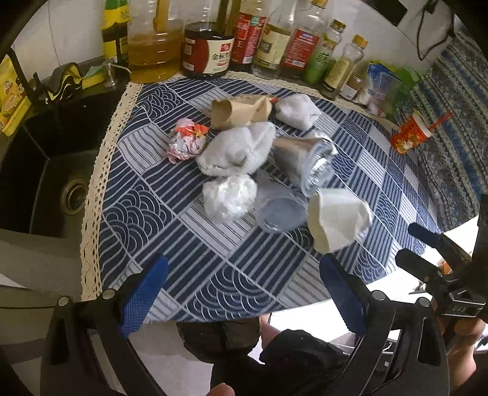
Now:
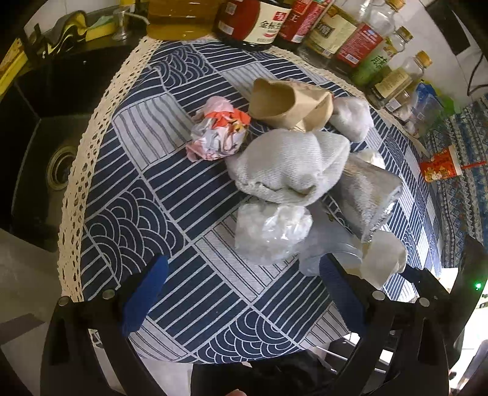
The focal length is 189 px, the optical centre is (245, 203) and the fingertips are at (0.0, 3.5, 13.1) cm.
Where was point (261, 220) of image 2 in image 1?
[217, 187]
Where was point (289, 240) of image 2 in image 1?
[238, 197]
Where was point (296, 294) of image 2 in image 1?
[265, 250]
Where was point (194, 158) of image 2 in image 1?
[174, 161]
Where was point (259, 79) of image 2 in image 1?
[213, 100]
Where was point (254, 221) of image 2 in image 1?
[212, 189]
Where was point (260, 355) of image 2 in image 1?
[242, 309]
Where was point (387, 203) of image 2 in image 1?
[311, 158]
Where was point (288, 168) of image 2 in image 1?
[228, 150]
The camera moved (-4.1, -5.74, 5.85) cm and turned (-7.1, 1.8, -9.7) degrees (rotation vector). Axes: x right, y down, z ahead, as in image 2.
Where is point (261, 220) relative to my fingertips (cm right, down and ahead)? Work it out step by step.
Same point in image 1: (217, 187)
Lens distortion: small
With the camera's turn undone = (217, 187) rotated by (7.1, -1.8, 9.7) degrees = (215, 158)
Disparity in y = 158 - 220 = -62 px
Pixels from centre = 158 - 203 = -45 px
Depth = (focal length * move down - pixels from centre * move ahead) / disparity = (189 * (-5.74) - (-45) * 5.85) / (-62) = (-1084.86 - (-263.25)) / (-62) = -821.61 / (-62) = 13.3 cm
Right of the camera = (x - centre x) * depth / focal length = (261 - 245) * 13.3 / 189 = 1.1 cm
Down from the camera = (y - centre y) * depth / focal length = (220 - 203) * 13.3 / 189 = 1.2 cm
Offset = (right, down, depth) - fingertips = (1.1, 1.2, 13.3) - (0.0, 3.5, 13.1) = (1.1, -2.3, 0.2) cm
Would closing now pinch that exact spot? no
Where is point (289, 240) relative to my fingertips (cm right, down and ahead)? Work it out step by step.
Same point in image 1: (238, 197)
Lens distortion: small
With the camera's turn undone = (238, 197) rotated by (7.1, -1.8, 9.7) degrees = (235, 172)
Disparity in y = 172 - 240 = -68 px
Pixels from centre = 172 - 203 = -31 px
Depth = (focal length * move down - pixels from centre * move ahead) / disparity = (189 * (-5.74) - (-31) * 5.85) / (-68) = (-1084.86 - (-181.35)) / (-68) = -903.51 / (-68) = 13.3 cm
Right of the camera: about 3.2 cm
Down from the camera: about 2.7 cm
Offset = (right, down, depth) - fingertips = (3.2, 2.7, 13.3) - (0.0, 3.5, 13.1) = (3.2, -0.8, 0.2) cm
Would closing now pinch that exact spot? maybe
